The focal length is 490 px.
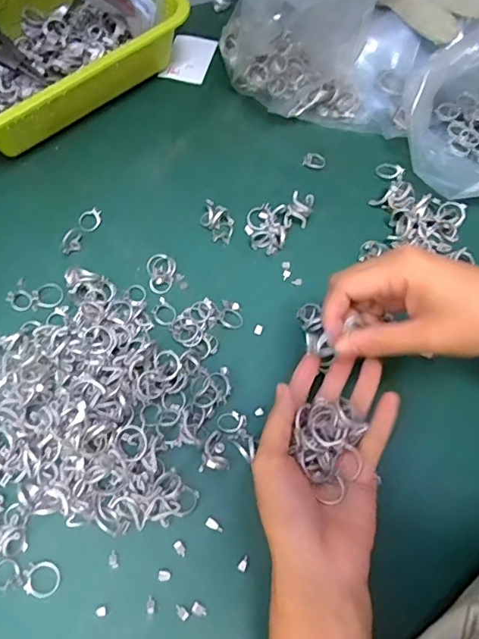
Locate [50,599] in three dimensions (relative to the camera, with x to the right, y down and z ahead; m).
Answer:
(-0.130, 0.191, 0.329)

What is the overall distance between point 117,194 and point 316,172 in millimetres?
199

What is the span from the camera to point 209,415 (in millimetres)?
379

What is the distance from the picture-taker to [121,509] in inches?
13.75

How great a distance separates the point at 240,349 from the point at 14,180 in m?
0.291

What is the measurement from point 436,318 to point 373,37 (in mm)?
416

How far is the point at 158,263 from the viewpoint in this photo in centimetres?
43.8

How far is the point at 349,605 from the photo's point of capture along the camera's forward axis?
10.52 inches

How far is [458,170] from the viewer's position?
1.626 ft

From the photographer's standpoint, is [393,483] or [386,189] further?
[386,189]

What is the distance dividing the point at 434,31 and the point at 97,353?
49.7 cm

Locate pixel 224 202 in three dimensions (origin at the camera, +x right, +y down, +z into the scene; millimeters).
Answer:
(-15, -112, 465)

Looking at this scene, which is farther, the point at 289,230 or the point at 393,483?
the point at 289,230

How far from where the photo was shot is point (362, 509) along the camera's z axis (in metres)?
0.297

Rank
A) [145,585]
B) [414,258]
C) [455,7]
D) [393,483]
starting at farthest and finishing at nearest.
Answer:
1. [455,7]
2. [393,483]
3. [145,585]
4. [414,258]

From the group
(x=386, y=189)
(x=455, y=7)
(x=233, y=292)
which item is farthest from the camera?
(x=455, y=7)

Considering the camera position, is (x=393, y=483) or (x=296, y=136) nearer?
(x=393, y=483)

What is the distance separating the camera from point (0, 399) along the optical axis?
1.200ft

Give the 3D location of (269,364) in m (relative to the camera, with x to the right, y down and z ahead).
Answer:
(0.023, 0.037, 0.407)

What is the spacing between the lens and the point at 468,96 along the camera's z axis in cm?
53.5

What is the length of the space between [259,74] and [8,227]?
31.2 cm

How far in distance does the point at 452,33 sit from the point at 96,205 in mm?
421

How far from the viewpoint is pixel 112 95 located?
523mm
